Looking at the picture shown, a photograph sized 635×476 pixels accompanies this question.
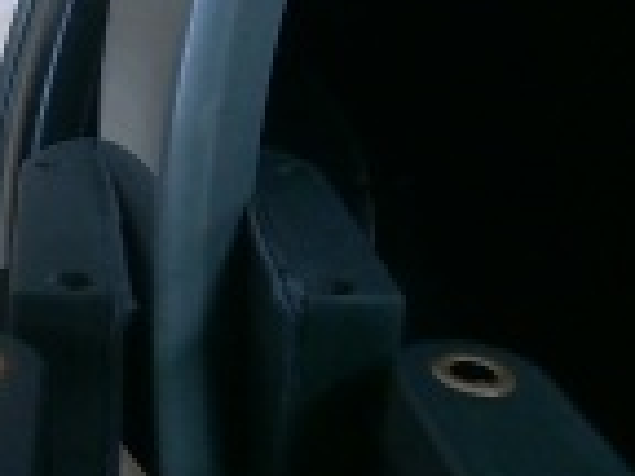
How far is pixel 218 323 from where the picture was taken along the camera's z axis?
3.61 inches

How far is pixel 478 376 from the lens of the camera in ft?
0.27

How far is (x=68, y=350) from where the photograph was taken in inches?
3.08

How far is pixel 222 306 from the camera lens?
92mm

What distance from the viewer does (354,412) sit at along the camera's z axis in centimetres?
8.4

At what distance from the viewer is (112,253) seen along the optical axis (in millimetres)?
84

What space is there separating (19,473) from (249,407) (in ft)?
0.11

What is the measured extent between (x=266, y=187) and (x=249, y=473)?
28 mm

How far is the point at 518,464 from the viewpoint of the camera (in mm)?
69

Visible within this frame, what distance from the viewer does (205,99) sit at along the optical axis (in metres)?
0.09

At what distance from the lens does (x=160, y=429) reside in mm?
90

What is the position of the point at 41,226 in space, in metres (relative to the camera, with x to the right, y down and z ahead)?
(-0.026, -0.001, 0.086)

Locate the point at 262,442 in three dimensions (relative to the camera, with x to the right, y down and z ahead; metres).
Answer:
(-0.005, 0.018, 0.087)

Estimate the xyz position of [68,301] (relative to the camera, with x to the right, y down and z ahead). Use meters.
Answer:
(-0.021, 0.005, 0.077)
